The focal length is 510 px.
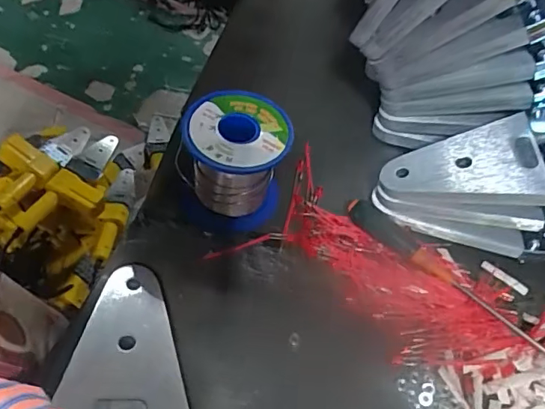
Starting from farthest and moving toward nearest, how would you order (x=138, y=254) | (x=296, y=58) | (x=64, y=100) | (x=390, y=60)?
(x=64, y=100)
(x=296, y=58)
(x=390, y=60)
(x=138, y=254)

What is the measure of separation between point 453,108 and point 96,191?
767 millimetres

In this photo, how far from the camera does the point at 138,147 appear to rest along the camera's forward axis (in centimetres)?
135.6

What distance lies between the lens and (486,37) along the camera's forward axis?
32.0 cm

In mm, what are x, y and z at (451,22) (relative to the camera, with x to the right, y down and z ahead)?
(107, -110, 316)

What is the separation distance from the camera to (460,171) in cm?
32.5

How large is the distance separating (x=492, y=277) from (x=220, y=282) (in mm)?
175

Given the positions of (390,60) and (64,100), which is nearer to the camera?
(390,60)

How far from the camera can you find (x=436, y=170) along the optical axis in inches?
12.94

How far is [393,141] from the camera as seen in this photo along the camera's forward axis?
39.9cm

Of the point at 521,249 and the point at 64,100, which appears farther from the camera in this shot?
the point at 64,100

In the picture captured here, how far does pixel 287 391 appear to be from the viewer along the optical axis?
0.909ft

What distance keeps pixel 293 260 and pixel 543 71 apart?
192 millimetres

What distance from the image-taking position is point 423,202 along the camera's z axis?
0.331 m

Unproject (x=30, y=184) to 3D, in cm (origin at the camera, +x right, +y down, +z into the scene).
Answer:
(-47.7, -3.9, 97.3)

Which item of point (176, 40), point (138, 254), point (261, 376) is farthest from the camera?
point (176, 40)

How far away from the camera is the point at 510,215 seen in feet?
1.050

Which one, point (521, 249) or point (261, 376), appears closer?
point (261, 376)

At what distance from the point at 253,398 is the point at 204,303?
0.200 ft

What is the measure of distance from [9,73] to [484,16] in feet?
5.082

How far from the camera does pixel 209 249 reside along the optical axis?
320 millimetres

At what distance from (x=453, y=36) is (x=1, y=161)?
971 millimetres

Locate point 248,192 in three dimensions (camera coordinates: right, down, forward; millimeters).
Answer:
(-15, -7, 319)
